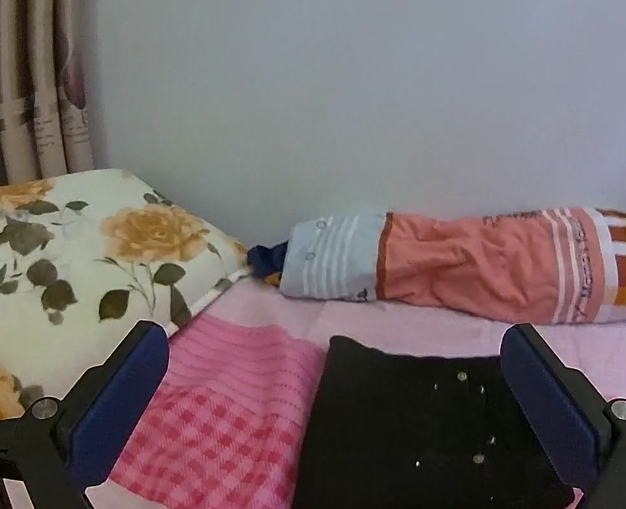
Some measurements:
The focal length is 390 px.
Which has more distance from the camera: the floral pillow at pixel column 30, row 287 or the pink checked bed sheet at pixel column 236, row 480? Use a full sentence.

In this photo, of the pink checked bed sheet at pixel column 236, row 480 and the floral pillow at pixel column 30, row 287, the more distant one is the floral pillow.

please estimate depth for point column 69, row 5
(in centimetres) Roughly is fine. Use a full sentence.

In camera coordinates, point column 69, row 5 has a depth of 62 centimetres.

point column 54, row 371 further from lens than point column 552, row 87
Yes or no?

No.

What is the distance between the camera and point column 149, row 469, in centimetres? Roughly is fine. Use a full sentence.

Along the camera's viewing axis, point column 149, row 469 is 32 centimetres out.

what depth is point column 327, row 499 at
(in centimetres) Roughly is fine. Use a full sentence.

The distance between the camera and point column 327, row 499 comes out to 28 centimetres.

